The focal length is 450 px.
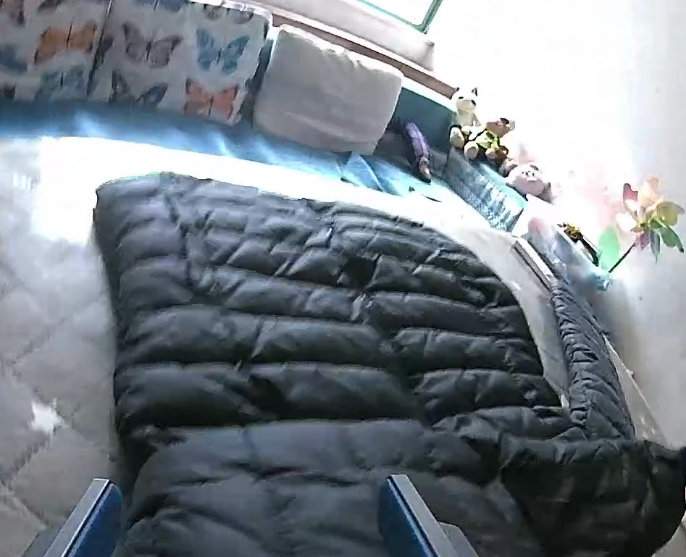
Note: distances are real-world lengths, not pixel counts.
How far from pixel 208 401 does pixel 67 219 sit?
294mm

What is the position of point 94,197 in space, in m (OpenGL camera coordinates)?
(-0.278, 0.104, -0.449)

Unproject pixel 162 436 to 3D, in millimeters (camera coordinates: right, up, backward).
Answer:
(-101, -89, -225)

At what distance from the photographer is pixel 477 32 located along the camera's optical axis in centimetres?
282.0

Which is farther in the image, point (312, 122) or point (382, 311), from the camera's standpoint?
point (312, 122)

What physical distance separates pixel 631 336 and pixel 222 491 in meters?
2.232

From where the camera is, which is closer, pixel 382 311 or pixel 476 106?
pixel 382 311

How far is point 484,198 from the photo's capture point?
2.437 m

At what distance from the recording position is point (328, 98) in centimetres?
212.6

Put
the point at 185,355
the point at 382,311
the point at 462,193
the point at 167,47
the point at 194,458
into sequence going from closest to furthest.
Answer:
the point at 194,458
the point at 185,355
the point at 382,311
the point at 167,47
the point at 462,193

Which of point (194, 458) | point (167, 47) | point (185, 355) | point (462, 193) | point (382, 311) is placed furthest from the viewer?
point (462, 193)

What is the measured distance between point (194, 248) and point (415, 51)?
3350mm

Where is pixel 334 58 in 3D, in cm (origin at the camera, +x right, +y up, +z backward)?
(0.7, 109.7, -202.2)

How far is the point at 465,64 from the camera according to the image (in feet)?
9.560

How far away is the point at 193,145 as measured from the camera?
5.008 ft

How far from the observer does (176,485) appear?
0.185 meters

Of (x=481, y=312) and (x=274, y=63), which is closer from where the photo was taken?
(x=481, y=312)

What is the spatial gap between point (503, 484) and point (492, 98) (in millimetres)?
2933

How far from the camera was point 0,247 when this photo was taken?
330 mm

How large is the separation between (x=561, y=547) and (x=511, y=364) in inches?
8.29

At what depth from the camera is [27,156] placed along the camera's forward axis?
1.513ft

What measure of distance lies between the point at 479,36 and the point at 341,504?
133.71 inches

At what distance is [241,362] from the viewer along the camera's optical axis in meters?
0.290
